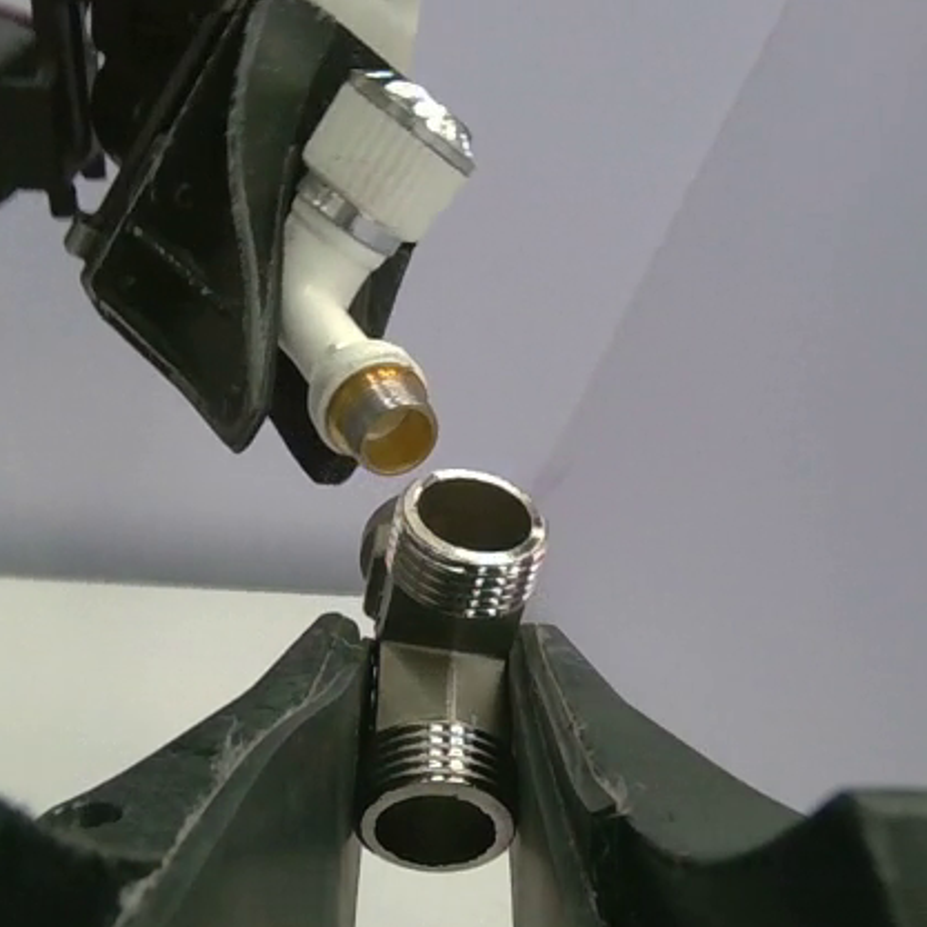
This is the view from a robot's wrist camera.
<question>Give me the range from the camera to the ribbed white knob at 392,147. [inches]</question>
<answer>Roughly 8.9 in.</answer>
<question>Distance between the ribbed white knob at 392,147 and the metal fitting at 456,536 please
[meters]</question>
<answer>About 0.133 m, straight-line.</answer>
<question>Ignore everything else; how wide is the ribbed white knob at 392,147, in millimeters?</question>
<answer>36 mm wide.</answer>
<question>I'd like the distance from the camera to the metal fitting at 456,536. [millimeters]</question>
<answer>Roughly 130 mm from the viewpoint.</answer>
